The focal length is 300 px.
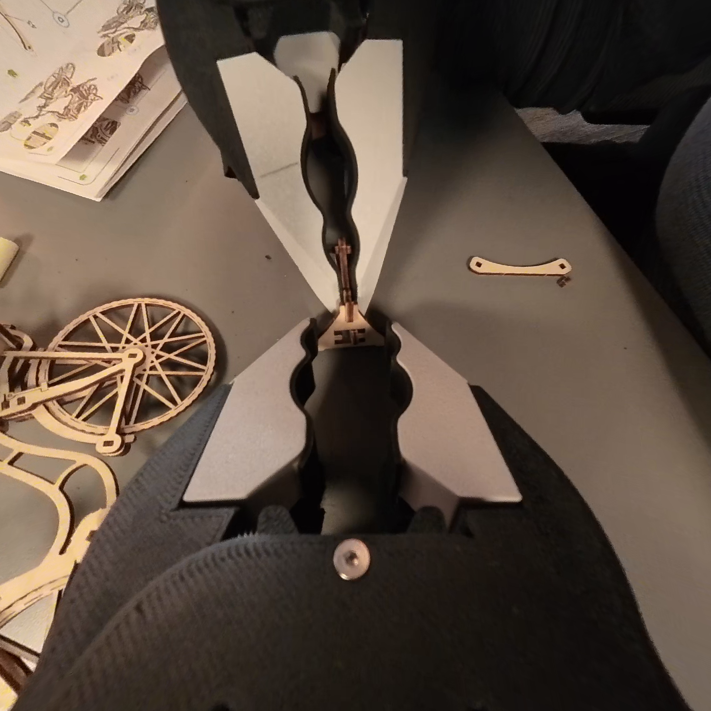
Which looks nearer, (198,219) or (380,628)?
(380,628)

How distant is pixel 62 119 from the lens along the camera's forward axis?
15.8 cm

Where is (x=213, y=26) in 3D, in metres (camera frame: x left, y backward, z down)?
(0.045, -0.094, -0.103)

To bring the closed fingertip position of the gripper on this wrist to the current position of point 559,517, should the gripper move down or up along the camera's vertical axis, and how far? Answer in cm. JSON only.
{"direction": "down", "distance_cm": 4.8}

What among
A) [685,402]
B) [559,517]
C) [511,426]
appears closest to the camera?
[559,517]

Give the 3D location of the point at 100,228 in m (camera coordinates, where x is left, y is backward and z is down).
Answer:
(0.141, -0.165, -0.070)

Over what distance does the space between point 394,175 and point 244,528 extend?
0.13m

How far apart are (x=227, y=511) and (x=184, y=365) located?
104 mm

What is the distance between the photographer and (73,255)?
6.28 inches

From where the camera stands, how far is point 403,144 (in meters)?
0.11

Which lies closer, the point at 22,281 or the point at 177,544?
the point at 177,544

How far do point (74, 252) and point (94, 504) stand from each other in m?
0.13

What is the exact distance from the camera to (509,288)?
0.17 metres

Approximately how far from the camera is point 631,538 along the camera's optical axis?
0.13m

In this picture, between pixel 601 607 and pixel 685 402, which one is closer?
pixel 601 607

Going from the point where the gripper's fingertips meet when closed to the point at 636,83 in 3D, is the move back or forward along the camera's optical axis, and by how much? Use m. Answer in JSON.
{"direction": "forward", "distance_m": 0.065}

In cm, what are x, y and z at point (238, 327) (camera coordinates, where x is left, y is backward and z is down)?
(6.0, -15.3, -1.4)

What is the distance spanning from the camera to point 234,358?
148 millimetres

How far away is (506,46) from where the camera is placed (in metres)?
0.19

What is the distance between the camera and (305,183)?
0.378ft

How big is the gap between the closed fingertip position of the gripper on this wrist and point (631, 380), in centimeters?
14.4

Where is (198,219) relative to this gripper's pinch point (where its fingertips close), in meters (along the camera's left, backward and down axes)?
(0.089, -0.018, -0.063)

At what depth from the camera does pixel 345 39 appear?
10.6cm

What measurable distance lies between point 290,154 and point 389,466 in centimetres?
13.3

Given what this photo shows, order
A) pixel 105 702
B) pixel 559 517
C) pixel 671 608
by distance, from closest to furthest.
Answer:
pixel 105 702 < pixel 559 517 < pixel 671 608

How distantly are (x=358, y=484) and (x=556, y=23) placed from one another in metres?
0.29

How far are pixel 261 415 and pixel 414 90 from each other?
0.12m
